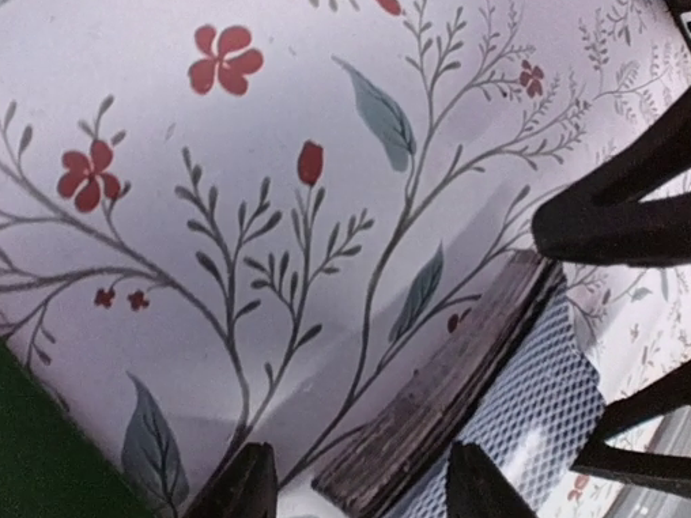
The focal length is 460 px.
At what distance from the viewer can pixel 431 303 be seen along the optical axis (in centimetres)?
12.2

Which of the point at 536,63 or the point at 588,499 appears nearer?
the point at 536,63

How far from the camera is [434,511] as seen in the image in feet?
0.31

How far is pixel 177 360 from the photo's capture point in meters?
0.09

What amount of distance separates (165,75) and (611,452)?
17.0 centimetres

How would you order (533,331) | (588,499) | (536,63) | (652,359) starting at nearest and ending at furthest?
1. (533,331)
2. (536,63)
3. (588,499)
4. (652,359)

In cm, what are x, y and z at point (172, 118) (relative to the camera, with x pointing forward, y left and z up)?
(8.3, 3.4, 2.7)

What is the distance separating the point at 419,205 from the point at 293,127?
0.04m

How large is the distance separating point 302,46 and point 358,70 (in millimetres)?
15

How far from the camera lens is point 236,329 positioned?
3.68 inches

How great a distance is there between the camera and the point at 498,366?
101mm

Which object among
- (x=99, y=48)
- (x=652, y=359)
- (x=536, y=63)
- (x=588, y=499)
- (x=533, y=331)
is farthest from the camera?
(x=652, y=359)

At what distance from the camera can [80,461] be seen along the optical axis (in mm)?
76

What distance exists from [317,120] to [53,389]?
0.258 ft

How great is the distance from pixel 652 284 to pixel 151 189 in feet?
0.78

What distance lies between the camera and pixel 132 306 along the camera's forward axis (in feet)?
0.27

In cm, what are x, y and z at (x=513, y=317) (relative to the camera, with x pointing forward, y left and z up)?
(10.5, -4.0, -1.4)

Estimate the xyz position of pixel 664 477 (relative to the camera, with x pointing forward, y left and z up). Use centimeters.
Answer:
(11.5, -10.2, -7.3)

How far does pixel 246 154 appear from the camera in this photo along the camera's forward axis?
92 mm

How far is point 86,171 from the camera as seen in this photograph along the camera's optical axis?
7.5cm

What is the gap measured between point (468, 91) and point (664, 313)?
0.20m

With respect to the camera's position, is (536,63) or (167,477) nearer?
(167,477)

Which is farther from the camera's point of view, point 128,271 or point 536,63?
point 536,63
